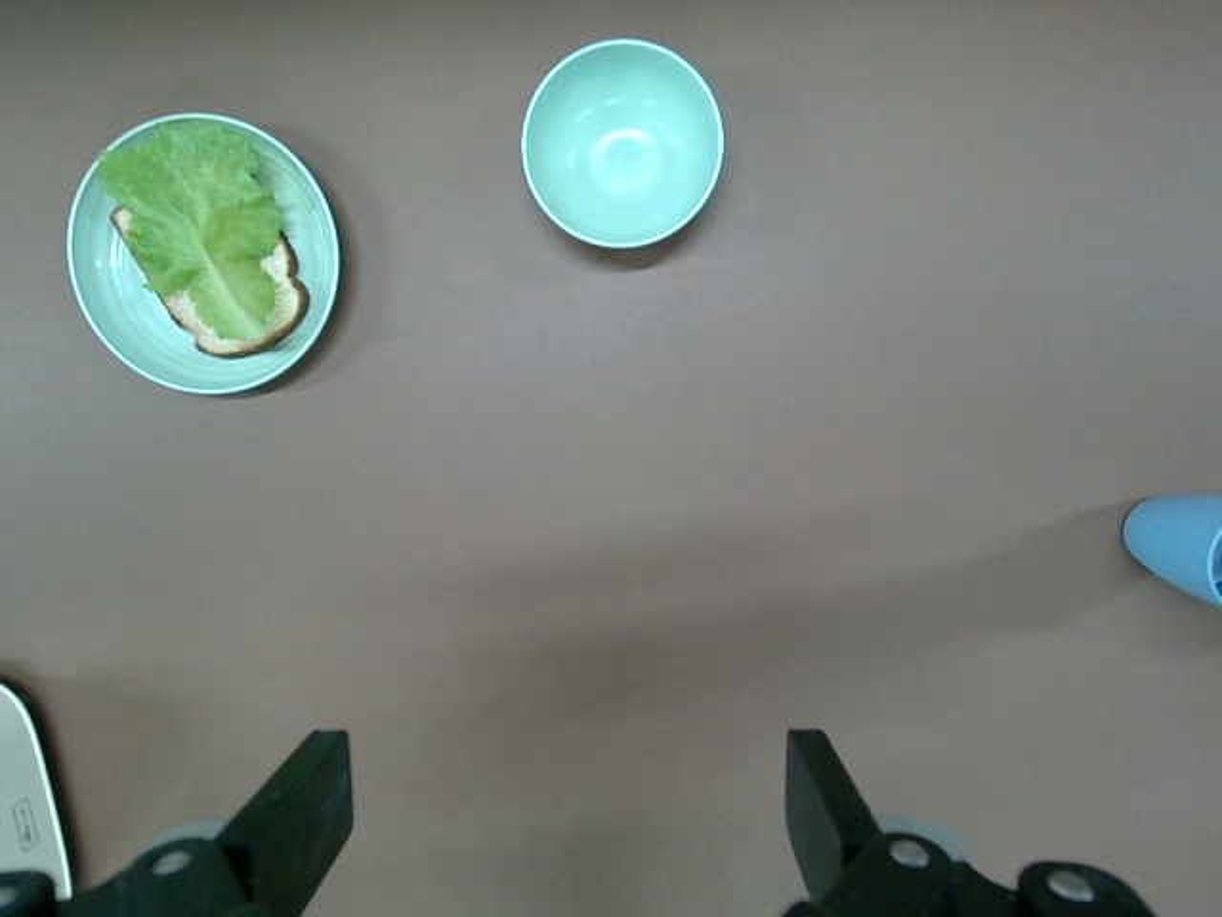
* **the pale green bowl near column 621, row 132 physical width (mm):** 134
